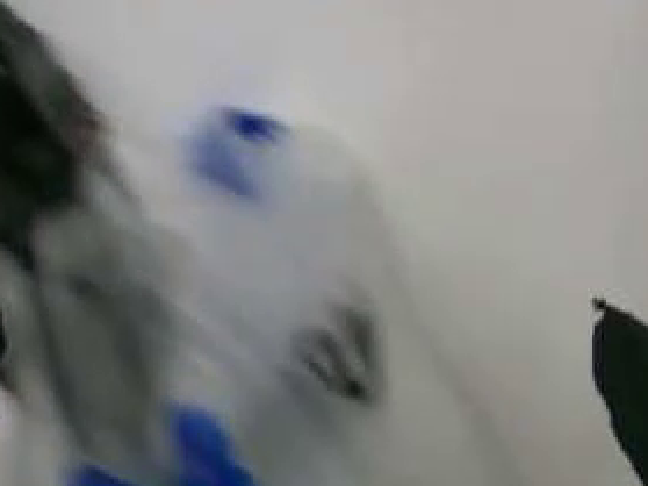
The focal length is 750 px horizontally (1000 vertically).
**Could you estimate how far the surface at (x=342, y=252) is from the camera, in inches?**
14.0

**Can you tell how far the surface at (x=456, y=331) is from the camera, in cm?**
47.1

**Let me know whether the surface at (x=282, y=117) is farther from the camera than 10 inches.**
yes

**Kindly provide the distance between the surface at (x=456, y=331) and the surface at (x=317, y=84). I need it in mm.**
157

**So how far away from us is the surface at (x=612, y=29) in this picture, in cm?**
53.3

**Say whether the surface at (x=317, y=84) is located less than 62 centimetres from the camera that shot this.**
yes

